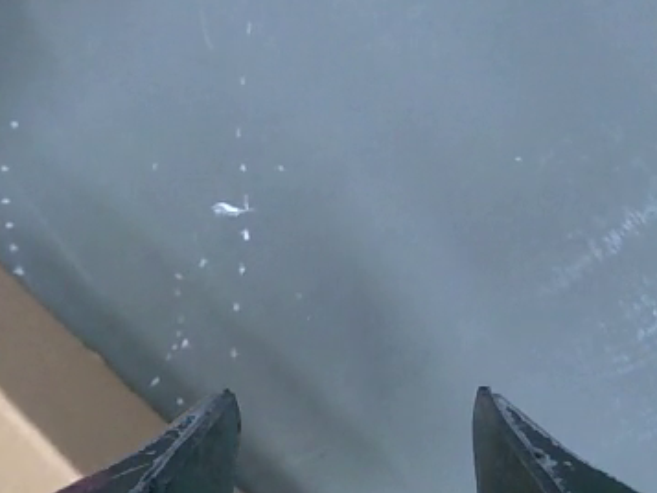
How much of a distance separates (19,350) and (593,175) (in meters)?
0.185

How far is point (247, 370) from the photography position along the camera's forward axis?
0.246 m

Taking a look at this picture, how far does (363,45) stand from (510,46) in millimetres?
48

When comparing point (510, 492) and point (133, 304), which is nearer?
point (510, 492)

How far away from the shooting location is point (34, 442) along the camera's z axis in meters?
0.191

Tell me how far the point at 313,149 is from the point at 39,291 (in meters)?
0.112

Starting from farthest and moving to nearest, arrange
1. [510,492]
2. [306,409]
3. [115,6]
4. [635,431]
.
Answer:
[115,6] > [306,409] > [635,431] > [510,492]

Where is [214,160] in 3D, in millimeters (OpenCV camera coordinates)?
(-39, -29, 253)

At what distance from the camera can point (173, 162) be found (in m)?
0.256

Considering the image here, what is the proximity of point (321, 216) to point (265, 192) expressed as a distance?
0.068 feet

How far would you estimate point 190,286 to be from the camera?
25.2cm

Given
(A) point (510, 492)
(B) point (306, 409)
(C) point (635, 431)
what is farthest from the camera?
(B) point (306, 409)

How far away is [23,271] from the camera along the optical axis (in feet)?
0.873

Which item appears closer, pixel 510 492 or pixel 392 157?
pixel 510 492

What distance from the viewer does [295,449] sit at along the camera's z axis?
24.1cm

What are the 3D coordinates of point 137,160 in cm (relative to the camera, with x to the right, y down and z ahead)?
(-6.6, -2.9, 25.9)

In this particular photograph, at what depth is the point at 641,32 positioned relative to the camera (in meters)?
0.224

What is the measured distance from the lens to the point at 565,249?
0.225 m

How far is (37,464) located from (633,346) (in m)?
0.211

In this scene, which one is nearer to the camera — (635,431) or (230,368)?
(635,431)

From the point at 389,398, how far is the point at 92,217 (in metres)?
0.122

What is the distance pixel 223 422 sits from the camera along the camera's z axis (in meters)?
0.133

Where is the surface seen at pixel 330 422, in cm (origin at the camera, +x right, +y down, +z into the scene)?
(0.1, 5.9, 23.9)
